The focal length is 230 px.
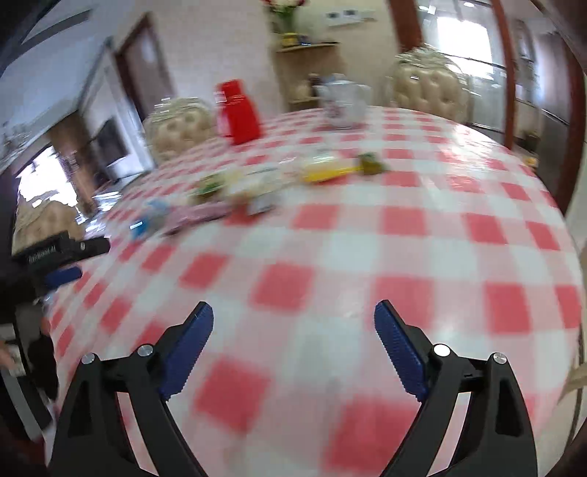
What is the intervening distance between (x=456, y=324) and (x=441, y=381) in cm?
12.7

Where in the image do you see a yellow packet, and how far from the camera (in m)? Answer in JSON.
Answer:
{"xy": [326, 172], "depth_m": 0.339}

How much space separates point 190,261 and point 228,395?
188 mm

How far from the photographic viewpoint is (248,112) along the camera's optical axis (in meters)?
0.65

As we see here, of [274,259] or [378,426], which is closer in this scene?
[378,426]

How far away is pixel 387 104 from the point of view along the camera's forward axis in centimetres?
118.6

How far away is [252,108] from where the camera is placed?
0.66m

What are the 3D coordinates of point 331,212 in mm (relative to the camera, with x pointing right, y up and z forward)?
(49, 42, 291)

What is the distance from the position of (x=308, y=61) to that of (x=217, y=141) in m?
0.88

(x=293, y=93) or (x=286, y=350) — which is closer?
(x=286, y=350)

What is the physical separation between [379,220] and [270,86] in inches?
51.88

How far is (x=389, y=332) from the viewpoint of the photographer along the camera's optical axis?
0.297 ft

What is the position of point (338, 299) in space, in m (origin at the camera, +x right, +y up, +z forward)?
(0.039, -0.049, 0.192)

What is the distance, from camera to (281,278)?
0.23 m

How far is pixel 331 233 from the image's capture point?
0.856 feet

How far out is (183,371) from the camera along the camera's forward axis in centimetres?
7.2

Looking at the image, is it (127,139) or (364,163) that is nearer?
(364,163)

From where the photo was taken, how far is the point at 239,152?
62.7cm
